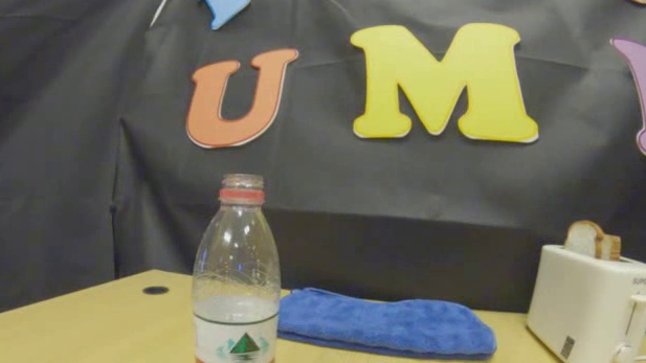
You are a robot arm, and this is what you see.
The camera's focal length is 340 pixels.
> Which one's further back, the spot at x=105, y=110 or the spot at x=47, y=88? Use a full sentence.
Of the spot at x=105, y=110 and the spot at x=47, y=88, the more distant from the viewpoint is the spot at x=105, y=110.
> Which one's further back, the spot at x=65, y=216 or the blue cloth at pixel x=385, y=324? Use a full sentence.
Of the spot at x=65, y=216 and the blue cloth at pixel x=385, y=324, the more distant from the viewpoint is the spot at x=65, y=216.
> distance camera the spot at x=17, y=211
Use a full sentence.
From the lens, the spot at x=17, y=211 is about 60.7 cm away.
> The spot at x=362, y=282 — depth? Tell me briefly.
The spot at x=362, y=282 is at a depth of 62.3 cm.
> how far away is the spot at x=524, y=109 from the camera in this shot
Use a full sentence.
The estimated depth of the spot at x=524, y=109 from the camera is 54.9 cm.
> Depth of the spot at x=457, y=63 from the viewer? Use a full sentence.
The camera is separated from the spot at x=457, y=63 by 62.0 cm.
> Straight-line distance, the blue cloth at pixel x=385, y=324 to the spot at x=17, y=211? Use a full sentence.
The straight-line distance between the blue cloth at pixel x=385, y=324 and the spot at x=17, y=211 is 92.5 cm.
